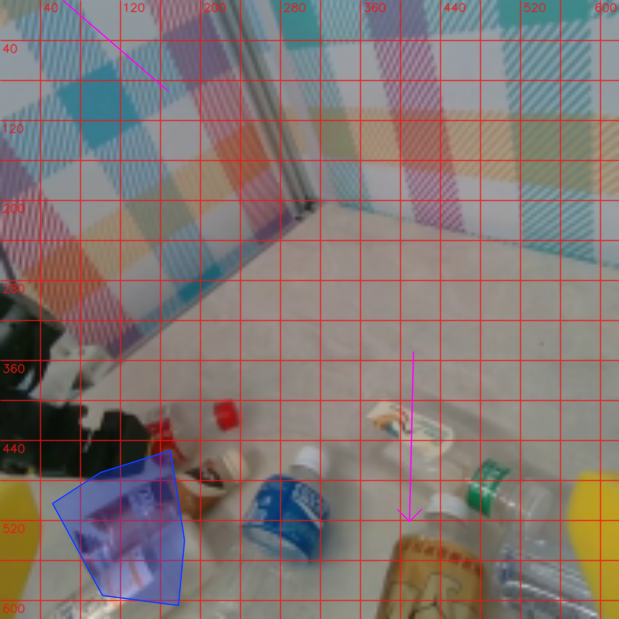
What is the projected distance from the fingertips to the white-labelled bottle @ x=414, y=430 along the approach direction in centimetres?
27.7 centimeters
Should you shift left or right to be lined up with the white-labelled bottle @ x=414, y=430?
right
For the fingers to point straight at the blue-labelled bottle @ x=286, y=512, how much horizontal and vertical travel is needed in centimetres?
left by 0.7 centimeters, then down by 25.8 centimeters
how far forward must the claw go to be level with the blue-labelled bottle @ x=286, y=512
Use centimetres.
23.3 centimeters
